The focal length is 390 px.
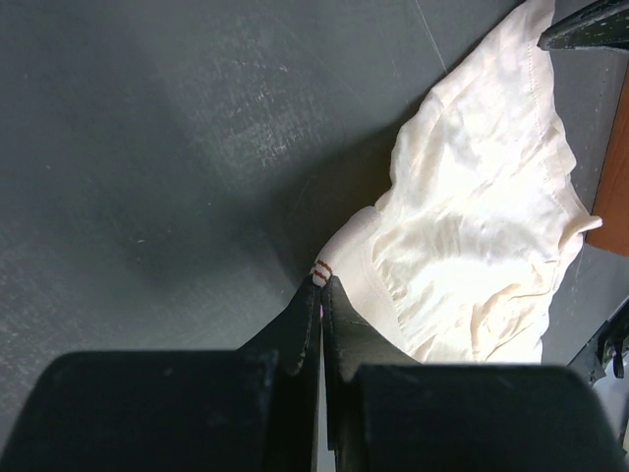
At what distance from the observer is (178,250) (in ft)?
0.475

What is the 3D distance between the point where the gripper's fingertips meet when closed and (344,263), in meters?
0.018

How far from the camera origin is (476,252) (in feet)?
0.797

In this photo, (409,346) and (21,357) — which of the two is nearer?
(21,357)

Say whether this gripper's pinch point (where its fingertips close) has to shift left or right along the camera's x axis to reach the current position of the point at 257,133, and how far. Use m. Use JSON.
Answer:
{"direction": "left", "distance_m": 0.025}

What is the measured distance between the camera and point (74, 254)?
125 millimetres

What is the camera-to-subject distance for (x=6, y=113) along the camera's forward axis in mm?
104

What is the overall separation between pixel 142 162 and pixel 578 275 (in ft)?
1.424

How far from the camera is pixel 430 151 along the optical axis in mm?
197

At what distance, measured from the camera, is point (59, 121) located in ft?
0.364

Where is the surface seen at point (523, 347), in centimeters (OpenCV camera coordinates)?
(18.1, 9.8, 33.7)

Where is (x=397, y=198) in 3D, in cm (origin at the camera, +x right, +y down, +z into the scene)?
(3.9, -1.9, 19.1)

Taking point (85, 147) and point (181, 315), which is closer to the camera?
point (85, 147)

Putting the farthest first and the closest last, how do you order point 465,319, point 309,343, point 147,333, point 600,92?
point 600,92 > point 465,319 > point 147,333 > point 309,343

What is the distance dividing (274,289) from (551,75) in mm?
215

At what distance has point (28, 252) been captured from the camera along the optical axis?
0.386 feet

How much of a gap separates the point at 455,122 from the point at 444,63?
30mm

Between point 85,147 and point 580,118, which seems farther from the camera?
point 580,118

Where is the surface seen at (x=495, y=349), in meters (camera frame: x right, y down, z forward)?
(0.143, 0.091, 0.308)

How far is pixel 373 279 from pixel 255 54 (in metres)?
0.119

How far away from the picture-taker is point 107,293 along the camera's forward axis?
0.443ft

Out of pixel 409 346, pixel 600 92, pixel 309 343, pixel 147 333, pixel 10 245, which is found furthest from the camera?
pixel 600 92

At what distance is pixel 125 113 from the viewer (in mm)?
120

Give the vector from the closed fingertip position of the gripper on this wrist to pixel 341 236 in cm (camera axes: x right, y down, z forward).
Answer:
(0.8, -1.9, 0.7)

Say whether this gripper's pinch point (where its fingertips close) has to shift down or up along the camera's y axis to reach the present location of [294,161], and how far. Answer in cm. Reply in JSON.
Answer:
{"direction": "up", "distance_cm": 5.0}

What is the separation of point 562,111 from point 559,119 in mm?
18

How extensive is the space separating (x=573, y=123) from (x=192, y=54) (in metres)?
0.281
